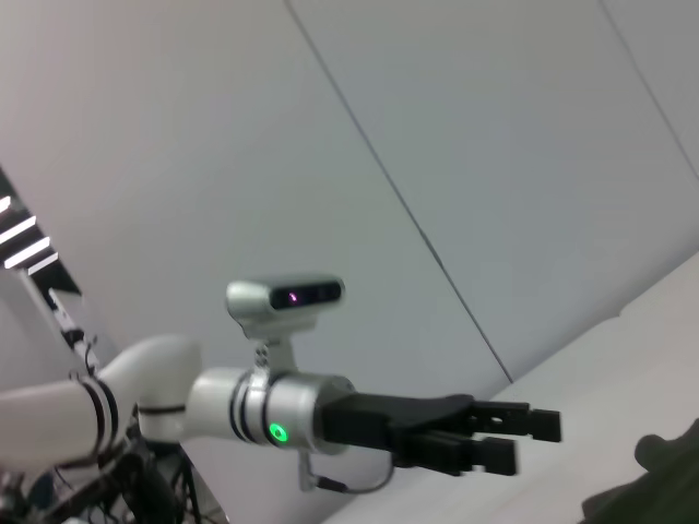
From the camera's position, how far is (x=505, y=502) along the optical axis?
614mm

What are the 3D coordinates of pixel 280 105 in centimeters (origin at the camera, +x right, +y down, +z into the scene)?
(-9.7, -20.6, 85.4)

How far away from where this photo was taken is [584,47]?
3.042ft

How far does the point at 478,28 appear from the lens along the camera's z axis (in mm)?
899

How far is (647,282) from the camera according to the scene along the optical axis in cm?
94.7

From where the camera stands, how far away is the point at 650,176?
0.95m

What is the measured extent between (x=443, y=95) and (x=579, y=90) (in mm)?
196

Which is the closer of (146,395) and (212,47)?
(146,395)

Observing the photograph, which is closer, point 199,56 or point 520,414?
point 520,414

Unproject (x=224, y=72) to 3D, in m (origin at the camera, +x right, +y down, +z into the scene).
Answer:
(-0.165, -0.243, 0.839)

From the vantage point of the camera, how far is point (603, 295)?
0.94m

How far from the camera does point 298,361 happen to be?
862 millimetres

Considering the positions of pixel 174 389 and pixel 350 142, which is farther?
pixel 350 142

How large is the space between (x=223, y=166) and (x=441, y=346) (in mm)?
375

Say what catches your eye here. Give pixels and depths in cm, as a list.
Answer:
- shirt (643, 490): 49.5 cm

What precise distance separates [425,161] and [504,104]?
136 mm

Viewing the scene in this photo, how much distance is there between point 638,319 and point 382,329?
320 millimetres

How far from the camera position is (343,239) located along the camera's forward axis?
2.871 feet
